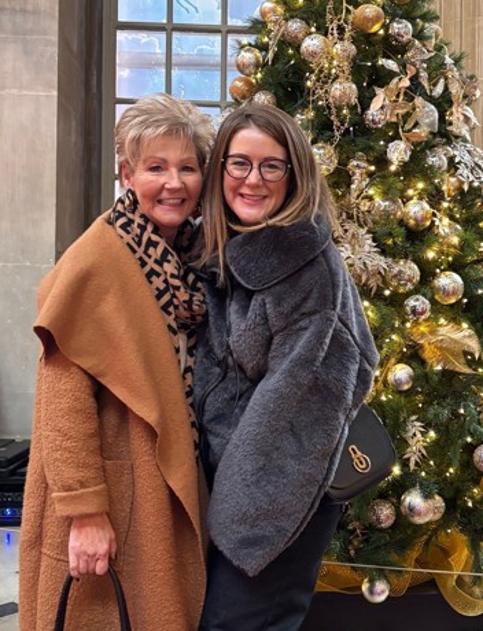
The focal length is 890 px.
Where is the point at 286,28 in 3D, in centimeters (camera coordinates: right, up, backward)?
(17, 108, -330)

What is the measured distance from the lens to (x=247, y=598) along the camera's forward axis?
2.05 m

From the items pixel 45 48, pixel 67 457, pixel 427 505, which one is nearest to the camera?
pixel 67 457

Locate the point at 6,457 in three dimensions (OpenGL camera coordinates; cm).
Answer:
(-157, -95, -621)

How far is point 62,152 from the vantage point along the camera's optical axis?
7.09 meters

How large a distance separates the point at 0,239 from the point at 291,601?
5272 mm

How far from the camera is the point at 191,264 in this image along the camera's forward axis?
2.12 metres

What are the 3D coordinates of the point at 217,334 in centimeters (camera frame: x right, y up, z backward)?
(-5, -4, -206)

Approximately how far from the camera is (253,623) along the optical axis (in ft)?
6.76

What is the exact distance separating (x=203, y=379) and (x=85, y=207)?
6968 millimetres

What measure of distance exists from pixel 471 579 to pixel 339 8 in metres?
2.13

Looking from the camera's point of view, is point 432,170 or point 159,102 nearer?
point 159,102

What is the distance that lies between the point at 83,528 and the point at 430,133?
198 cm

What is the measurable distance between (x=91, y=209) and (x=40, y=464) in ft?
23.1

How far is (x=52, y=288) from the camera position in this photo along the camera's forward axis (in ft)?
6.52

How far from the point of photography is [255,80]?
3433mm

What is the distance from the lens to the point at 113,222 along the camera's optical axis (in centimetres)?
205

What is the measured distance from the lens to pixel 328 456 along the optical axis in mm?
1993

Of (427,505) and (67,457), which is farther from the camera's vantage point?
(427,505)

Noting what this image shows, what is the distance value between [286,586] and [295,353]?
552 mm

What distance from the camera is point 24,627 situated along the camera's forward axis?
211cm

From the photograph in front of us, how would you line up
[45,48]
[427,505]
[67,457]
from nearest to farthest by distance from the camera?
[67,457]
[427,505]
[45,48]

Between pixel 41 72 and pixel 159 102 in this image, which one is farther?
pixel 41 72
